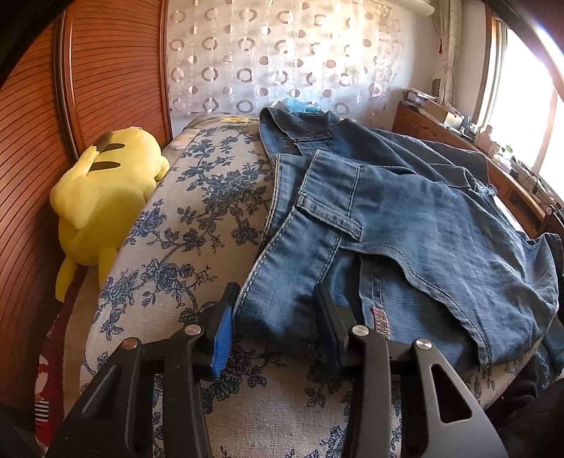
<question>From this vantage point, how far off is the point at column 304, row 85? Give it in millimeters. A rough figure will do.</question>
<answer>1559</answer>
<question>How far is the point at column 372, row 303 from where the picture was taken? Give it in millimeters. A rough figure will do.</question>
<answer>113</answer>
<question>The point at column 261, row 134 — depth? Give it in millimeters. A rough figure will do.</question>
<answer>294</answer>
